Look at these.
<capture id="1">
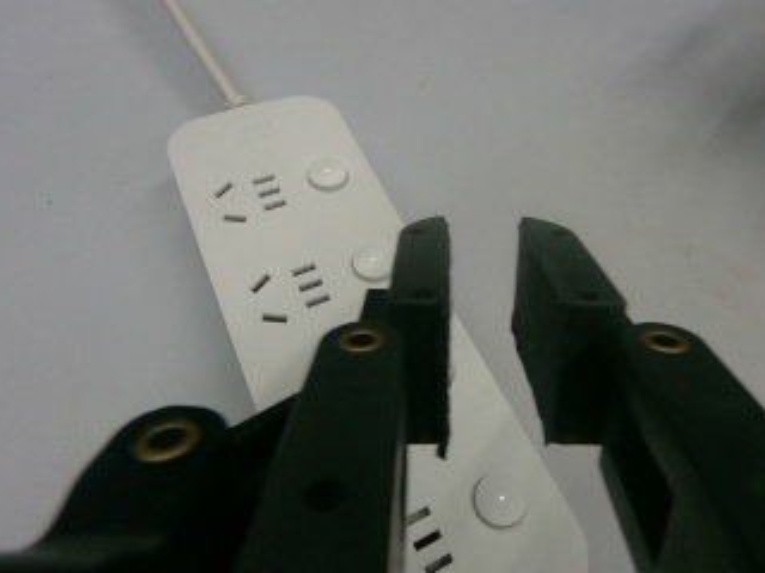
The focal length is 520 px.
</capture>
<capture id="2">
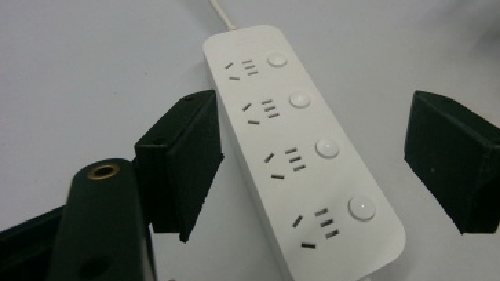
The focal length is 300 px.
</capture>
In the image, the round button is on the right.
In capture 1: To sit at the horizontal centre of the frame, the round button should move left.
